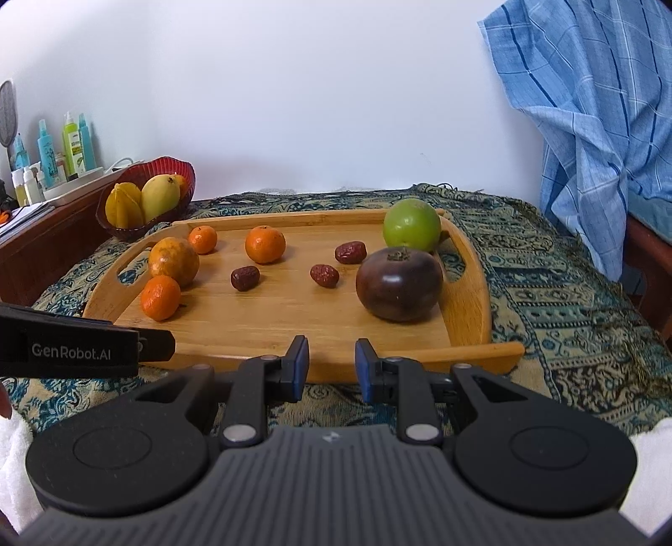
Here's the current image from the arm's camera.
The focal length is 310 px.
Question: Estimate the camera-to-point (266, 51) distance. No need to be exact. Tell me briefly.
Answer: About 553 millimeters.

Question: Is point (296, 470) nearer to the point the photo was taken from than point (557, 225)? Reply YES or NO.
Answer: YES

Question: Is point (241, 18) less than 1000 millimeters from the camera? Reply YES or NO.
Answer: YES

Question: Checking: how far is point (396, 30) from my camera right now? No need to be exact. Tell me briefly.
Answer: It's 505 millimeters away.

